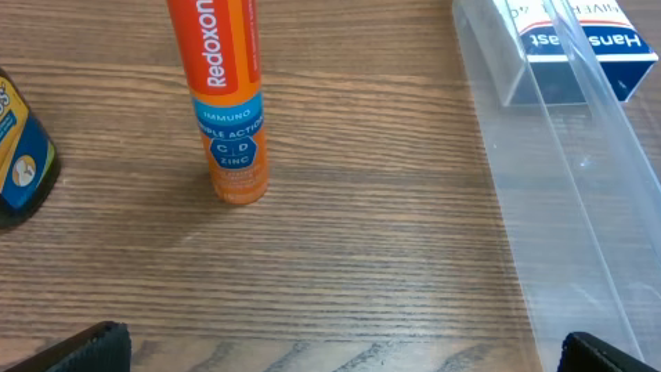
In this image, the depth of the surface at 416,273 is roughly two hundred seven millimetres.
The range from the camera to the surface at 405,73 is two hundred eighty-two millimetres.
From where the picture was taken, the surface at 256,327 is about one hundred eighty-nine millimetres away.
The surface at 286,162 lies at roughly two hundred thirty-seven millimetres from the camera.
The camera sees the surface at 515,332 at a depth of one hundred ninety-five millimetres.
From the surface at 416,273 to the surface at 286,162 it is eighty-seven millimetres.
